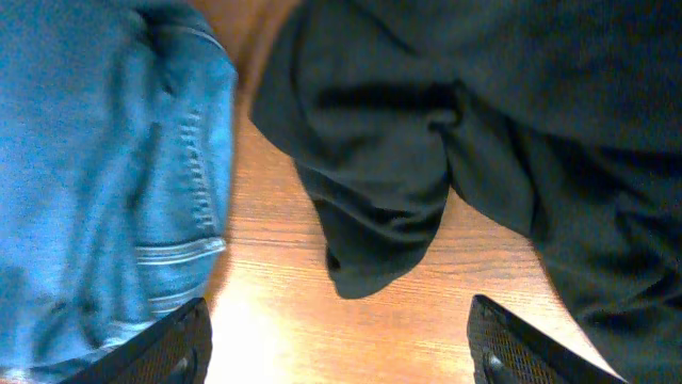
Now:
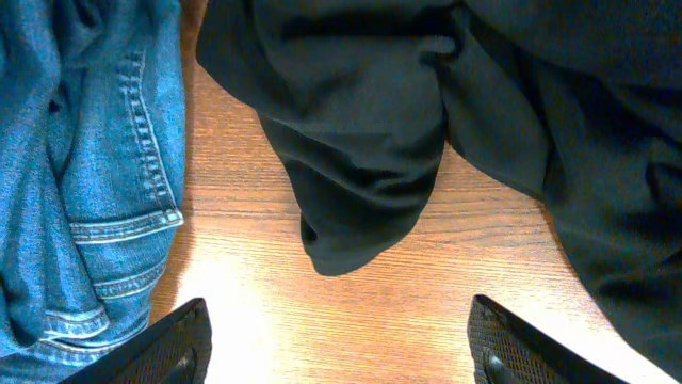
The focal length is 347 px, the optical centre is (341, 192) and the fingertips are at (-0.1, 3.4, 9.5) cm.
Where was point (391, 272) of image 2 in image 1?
[402, 298]
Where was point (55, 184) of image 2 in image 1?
[130, 214]
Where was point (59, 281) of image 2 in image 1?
[124, 295]
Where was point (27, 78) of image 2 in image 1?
[119, 131]
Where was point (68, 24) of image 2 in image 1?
[155, 91]
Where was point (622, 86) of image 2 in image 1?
[597, 145]
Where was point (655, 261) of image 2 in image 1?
[630, 296]
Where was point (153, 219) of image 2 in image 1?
[200, 245]
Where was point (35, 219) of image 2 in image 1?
[112, 242]
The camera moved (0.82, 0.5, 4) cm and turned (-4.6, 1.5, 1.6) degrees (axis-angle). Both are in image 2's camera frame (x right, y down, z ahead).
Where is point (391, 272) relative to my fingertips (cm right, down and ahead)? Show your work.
In image 1: (402, 298)
Lens distortion: small
With the camera's turn undone = (402, 298) rotated by (4.6, -1.5, -1.6) degrees = (394, 266)
Parallax in y = 266 - 272 = -6 px, too small to triangulate
Estimated depth ~ 23.1 cm
Right of the camera = (x - centre x) * depth / focal length = (391 - 341) * 23.1 / 347 = 3.3 cm
Down from the camera = (y - centre y) * depth / focal length = (272 - 192) * 23.1 / 347 = 5.3 cm
From the fingertips = (right, down, depth) - fingertips = (3.3, 5.3, 23.1) - (-0.1, 3.4, 9.5) = (3.4, 1.9, 13.6) cm
Would the fingertips close on that exact spot? no
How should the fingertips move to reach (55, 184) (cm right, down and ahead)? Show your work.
In image 1: (130, 214)
Lens distortion: small
With the camera's turn undone = (130, 214) rotated by (4.6, -1.5, -1.6) degrees = (118, 192)
Parallax in x = 118 - 55 = 63 px
Pixels from centre = 118 - 341 = -223 px
Depth = (focal length * move right - pixels from centre * move ahead) / parallax = (347 * 0.82 - (-223) * 4) / 63 = (284.54 - (-892)) / 63 = 1176.54 / 63 = 18.7 cm
Right of the camera ~ -15.6 cm
Down from the camera ~ -0.5 cm
From the fingertips = (right, down, depth) - fingertips = (-15.6, -0.5, 18.7) - (-0.1, 3.4, 9.5) = (-15.5, -3.9, 9.2) cm
Would the fingertips close on that exact spot? no
